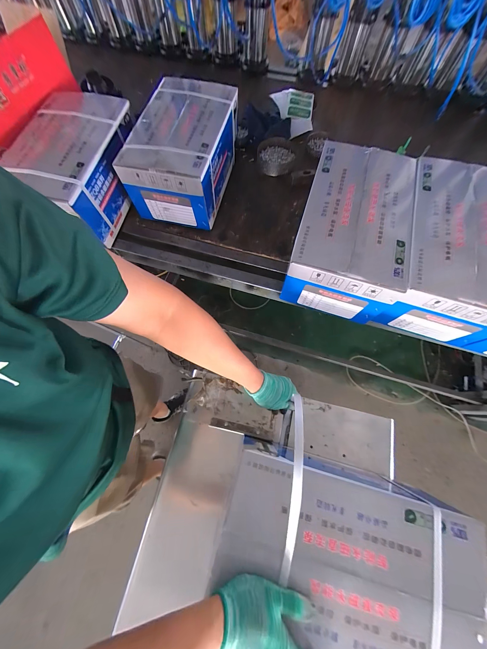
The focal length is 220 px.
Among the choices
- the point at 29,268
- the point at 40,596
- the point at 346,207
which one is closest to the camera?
the point at 29,268

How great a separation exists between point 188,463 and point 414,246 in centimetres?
87.2

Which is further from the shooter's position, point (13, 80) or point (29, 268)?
point (13, 80)

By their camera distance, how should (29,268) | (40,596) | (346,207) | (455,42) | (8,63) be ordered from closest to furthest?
(29,268), (346,207), (8,63), (455,42), (40,596)

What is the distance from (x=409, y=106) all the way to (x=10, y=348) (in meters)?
1.351

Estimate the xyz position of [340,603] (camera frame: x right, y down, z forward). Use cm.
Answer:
(14.0, 40.3, 32.1)

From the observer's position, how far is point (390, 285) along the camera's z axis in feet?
1.417

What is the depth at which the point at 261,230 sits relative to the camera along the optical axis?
0.696m

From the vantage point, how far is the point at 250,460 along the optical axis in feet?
1.268

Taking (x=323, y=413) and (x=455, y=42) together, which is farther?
(x=455, y=42)

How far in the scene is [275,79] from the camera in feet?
3.034

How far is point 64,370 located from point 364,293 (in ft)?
1.654

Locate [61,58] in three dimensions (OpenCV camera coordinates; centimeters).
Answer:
(-51.8, -75.9, 63.5)

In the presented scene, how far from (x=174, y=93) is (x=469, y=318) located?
966mm

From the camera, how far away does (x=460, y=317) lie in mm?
452

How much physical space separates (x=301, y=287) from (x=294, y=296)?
1.87 inches

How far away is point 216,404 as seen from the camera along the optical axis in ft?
1.883

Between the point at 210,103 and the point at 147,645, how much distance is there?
102.9 cm

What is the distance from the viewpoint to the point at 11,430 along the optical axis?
7.15 inches

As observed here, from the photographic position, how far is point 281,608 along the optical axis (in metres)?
0.301

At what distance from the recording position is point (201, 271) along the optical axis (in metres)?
0.645

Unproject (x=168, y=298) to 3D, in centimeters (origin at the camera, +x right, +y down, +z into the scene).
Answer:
(-11.0, -3.9, 32.8)

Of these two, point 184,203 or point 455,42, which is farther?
point 455,42
